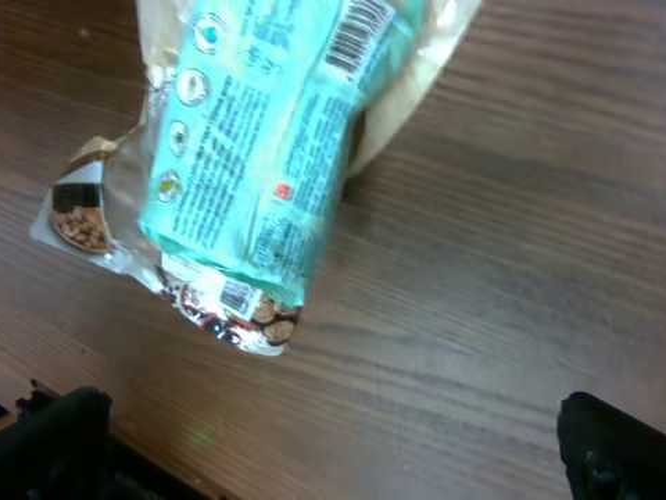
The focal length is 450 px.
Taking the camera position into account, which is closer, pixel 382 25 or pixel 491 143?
pixel 382 25

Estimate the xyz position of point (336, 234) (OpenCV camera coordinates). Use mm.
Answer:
(2, -8, 215)

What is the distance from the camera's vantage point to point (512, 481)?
0.700 feet

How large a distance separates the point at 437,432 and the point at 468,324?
0.065 metres

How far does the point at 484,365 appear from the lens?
201mm

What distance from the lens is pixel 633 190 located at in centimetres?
15.3

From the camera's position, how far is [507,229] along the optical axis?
17.8 centimetres

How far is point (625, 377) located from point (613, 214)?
6.7 centimetres

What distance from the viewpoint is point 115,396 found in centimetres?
35.3

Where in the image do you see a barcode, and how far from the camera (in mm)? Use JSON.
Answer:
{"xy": [355, 32], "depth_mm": 145}

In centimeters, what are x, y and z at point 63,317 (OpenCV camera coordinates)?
(-21.0, 5.2, 35.3)

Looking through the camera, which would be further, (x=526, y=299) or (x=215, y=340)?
(x=215, y=340)

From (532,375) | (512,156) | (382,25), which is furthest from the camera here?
(532,375)

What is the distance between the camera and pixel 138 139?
8.44 inches

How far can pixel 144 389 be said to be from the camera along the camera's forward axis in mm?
332

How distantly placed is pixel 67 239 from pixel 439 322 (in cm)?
19.1

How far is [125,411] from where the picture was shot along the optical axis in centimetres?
35.4

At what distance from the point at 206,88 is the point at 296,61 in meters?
0.033
